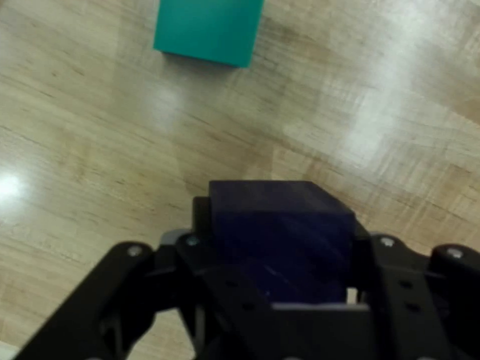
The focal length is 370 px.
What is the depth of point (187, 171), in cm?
22.4
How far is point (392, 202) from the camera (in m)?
0.230
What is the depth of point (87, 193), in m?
0.228
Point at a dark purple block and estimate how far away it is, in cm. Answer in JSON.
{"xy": [283, 225], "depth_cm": 12.7}
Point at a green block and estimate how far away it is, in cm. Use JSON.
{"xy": [206, 28], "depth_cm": 15.7}
